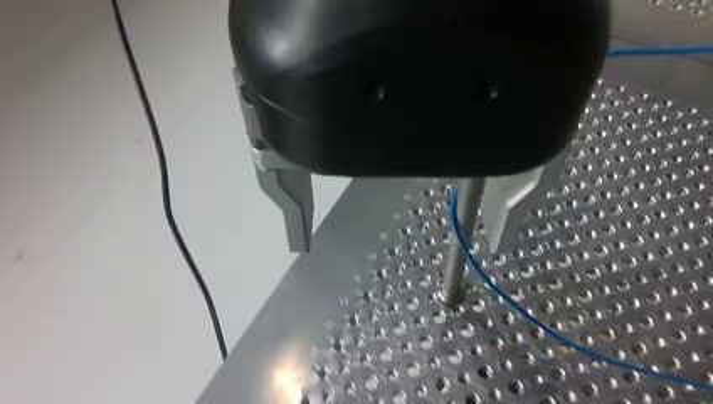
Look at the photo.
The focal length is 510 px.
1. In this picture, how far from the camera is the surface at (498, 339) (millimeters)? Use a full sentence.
In camera coordinates, the surface at (498, 339) has a depth of 336 mm.
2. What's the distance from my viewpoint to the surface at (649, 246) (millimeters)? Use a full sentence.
Along the camera's viewing axis, the surface at (649, 246) is 367 mm out.
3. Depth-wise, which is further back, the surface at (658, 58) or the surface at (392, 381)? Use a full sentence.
For the surface at (658, 58) versus the surface at (392, 381), the deeper object is the surface at (658, 58).
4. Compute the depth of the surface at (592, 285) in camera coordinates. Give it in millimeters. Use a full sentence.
The camera sees the surface at (592, 285) at a depth of 353 mm.
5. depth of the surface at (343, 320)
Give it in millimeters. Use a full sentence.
From the viewpoint of this photo, the surface at (343, 320) is 350 mm away.
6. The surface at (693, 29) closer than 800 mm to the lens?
Yes.
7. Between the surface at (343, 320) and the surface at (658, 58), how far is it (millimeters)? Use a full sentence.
The 3D distance between the surface at (658, 58) and the surface at (343, 320) comes to 381 mm.
